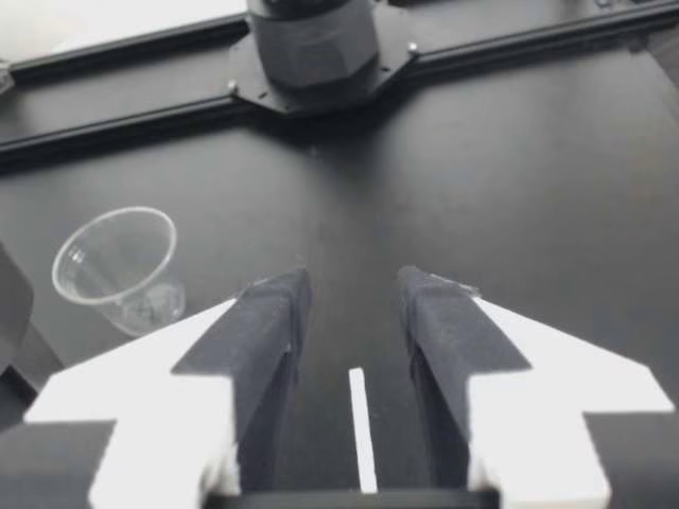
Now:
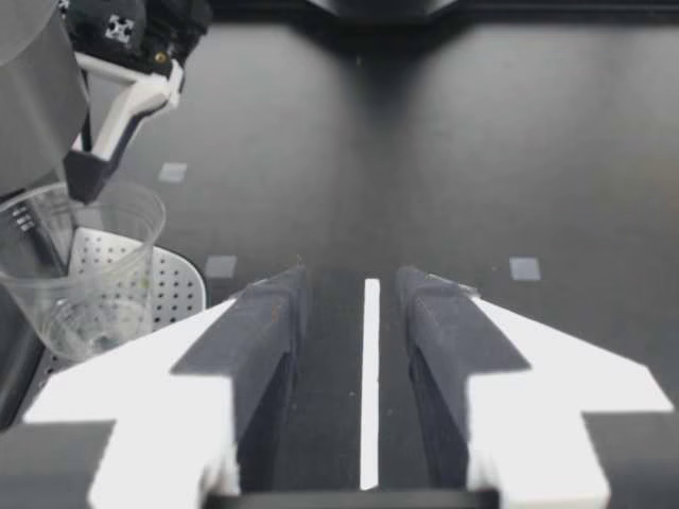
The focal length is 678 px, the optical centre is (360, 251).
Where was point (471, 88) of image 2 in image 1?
[425, 156]
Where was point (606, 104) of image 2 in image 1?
[556, 145]
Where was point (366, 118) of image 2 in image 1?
[329, 206]
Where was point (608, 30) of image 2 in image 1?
[547, 69]
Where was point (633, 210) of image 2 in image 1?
[598, 247]
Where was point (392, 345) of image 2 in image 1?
[385, 432]
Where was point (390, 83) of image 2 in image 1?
[348, 166]
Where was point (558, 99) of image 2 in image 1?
[509, 149]
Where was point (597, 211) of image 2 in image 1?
[563, 256]
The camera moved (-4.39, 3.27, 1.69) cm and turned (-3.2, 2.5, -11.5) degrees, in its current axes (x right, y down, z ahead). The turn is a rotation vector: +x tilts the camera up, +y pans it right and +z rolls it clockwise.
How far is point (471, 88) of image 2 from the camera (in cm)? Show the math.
In image 1: (425, 156)
Lens distortion: small
Corrected for the turn = (425, 156) rotated by (3.2, -2.5, 11.5) degrees = (417, 130)
Parallax in x = 417 - 471 = -54 px
Pixels from centre = 417 - 360 = 57 px
Depth = (focal length * move right - pixels from centre * move ahead) / parallax = (678 * (-4.39) - 57 * 1.69) / (-54) = (-2976.42 - 96.33) / (-54) = -3072.75 / (-54) = 56.9 cm
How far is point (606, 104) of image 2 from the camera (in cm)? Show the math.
In image 1: (556, 145)
Lens distortion: small
Corrected for the turn = (556, 145) rotated by (3.2, -2.5, 11.5) degrees = (547, 146)
Parallax in x = 547 - 606 = -59 px
Pixels from centre = 547 - 360 = 187 px
Depth = (focal length * move right - pixels from centre * move ahead) / parallax = (678 * (-4.39) - 187 * 1.69) / (-59) = (-2976.42 - 316.03) / (-59) = -3292.45 / (-59) = 55.8 cm
